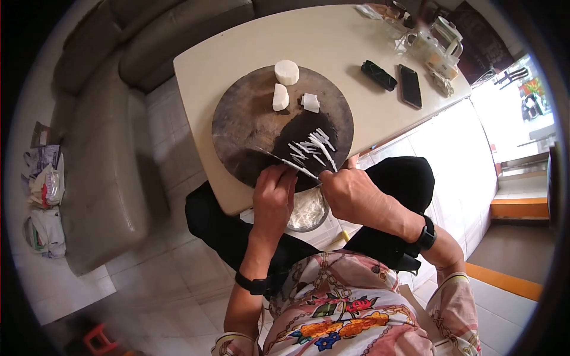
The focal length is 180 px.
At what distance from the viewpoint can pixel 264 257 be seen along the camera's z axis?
307 mm

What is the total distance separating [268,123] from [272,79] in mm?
122

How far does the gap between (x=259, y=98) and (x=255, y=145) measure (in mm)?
114

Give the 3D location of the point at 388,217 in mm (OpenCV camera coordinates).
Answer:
(143, 40, 217)

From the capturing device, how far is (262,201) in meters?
0.299

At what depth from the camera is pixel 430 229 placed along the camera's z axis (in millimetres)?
212

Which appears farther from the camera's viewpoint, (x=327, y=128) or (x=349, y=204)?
(x=327, y=128)

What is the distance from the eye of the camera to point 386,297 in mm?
209

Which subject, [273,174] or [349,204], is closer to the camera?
[349,204]

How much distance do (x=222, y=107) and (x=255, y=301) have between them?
1.376ft

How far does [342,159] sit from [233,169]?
0.223 metres

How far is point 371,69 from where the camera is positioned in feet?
1.275

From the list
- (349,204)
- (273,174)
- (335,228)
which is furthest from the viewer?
(335,228)

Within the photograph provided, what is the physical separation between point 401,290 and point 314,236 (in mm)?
580

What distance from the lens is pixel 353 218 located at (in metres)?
0.239

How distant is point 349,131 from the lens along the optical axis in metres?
0.364

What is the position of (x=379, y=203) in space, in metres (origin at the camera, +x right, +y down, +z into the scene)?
(0.130, 0.021, 0.225)

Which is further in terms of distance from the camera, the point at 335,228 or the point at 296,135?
the point at 335,228

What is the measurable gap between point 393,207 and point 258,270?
0.808 feet

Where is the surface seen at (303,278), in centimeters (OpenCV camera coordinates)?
(4.3, 19.4, 35.2)

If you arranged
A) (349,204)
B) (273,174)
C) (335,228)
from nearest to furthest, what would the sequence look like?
(349,204) < (273,174) < (335,228)

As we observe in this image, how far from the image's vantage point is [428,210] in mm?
843

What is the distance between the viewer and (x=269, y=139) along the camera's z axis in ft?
1.209
